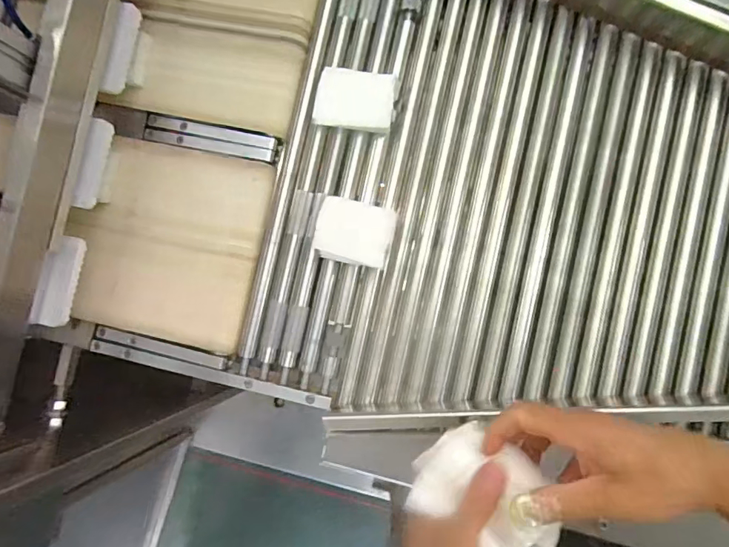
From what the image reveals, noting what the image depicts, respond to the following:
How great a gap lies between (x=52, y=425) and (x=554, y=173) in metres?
0.766

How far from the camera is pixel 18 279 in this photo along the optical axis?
1.766ft

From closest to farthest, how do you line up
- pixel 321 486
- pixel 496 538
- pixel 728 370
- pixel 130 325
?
pixel 496 538
pixel 728 370
pixel 130 325
pixel 321 486

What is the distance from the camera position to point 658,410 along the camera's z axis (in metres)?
0.559

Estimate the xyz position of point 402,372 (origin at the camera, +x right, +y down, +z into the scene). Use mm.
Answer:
(48, 126, 619)

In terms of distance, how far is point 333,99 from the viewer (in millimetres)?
629

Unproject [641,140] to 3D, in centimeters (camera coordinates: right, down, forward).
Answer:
(33.8, -16.2, 59.4)

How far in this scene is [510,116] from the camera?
61.5 cm

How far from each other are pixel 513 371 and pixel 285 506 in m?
1.133

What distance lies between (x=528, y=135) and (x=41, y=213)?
0.579 metres

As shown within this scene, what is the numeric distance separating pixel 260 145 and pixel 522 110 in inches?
13.52

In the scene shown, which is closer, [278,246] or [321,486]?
[278,246]

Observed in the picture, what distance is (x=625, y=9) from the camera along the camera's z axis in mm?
580

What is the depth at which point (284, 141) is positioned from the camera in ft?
2.139

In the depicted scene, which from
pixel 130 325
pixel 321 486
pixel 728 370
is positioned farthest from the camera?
pixel 321 486

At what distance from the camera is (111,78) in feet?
1.956

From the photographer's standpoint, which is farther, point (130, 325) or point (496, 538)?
point (130, 325)

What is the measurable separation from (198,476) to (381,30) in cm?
137.6

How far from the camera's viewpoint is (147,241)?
2.118 ft

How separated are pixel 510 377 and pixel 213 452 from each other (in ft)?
3.359

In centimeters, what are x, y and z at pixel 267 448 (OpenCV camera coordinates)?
(-27.7, 49.8, 138.4)

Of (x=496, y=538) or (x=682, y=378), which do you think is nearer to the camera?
(x=496, y=538)

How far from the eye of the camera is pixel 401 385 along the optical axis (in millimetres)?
616
